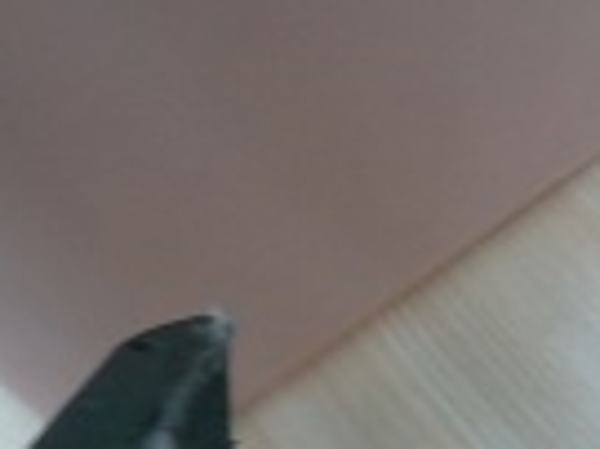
the spot at column 286, row 273 depth (from camera): 15.6 cm
the spot at column 153, row 242 depth estimate: 12.9 cm
depth reading for the spot at column 375, row 384: 18.7 cm
larger camera distance the spot at column 140, row 162 or the spot at column 468, row 233: the spot at column 468, row 233
sensor-to-spot at column 104, row 64 distance: 10.2 cm
